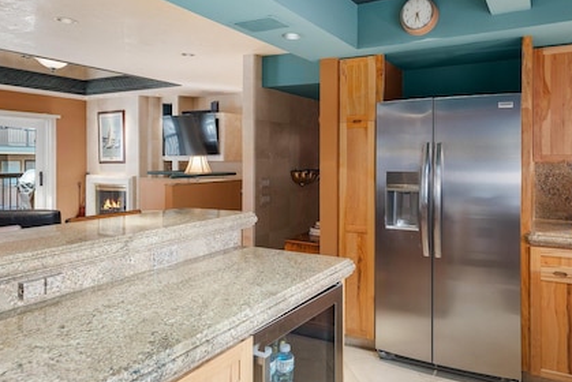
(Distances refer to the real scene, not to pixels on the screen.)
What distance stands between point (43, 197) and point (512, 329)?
7.16 m

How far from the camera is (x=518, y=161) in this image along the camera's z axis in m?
2.35

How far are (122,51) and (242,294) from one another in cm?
353

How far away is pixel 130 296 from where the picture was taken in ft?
4.67

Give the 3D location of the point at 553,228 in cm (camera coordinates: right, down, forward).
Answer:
(174, 25, 249)

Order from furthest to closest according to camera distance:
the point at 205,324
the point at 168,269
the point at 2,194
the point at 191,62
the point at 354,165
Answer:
the point at 2,194 > the point at 191,62 > the point at 354,165 > the point at 168,269 > the point at 205,324

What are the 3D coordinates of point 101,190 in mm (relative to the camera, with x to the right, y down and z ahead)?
(-3041, -43, 7486)

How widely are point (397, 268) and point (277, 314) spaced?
1.66 meters

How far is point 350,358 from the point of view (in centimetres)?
303

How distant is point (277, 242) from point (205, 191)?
137 centimetres

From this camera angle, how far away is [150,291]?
147cm

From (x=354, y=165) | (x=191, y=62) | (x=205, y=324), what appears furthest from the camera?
(x=191, y=62)

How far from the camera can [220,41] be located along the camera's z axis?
3674 mm

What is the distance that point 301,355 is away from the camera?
5.64ft

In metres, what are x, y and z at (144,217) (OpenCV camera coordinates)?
(-0.67, 0.12, 2.13)

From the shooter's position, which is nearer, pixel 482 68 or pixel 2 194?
pixel 482 68

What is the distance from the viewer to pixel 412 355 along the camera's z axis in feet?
9.23

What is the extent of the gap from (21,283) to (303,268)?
91 centimetres

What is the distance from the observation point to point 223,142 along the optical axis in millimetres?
6021

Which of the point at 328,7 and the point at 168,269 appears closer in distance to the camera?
the point at 168,269

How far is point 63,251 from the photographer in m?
1.41

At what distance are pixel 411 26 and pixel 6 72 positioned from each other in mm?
5853

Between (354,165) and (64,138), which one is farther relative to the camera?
(64,138)
